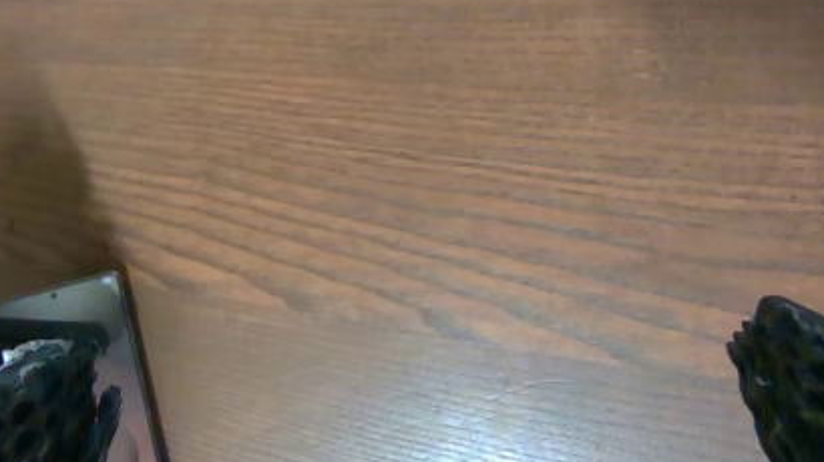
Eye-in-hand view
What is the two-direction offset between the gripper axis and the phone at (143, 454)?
left 146 mm, then down 250 mm

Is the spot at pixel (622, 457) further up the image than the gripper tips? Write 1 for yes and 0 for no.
0

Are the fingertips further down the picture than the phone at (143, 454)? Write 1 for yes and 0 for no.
0

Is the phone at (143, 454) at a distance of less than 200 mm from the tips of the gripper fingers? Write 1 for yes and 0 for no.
0

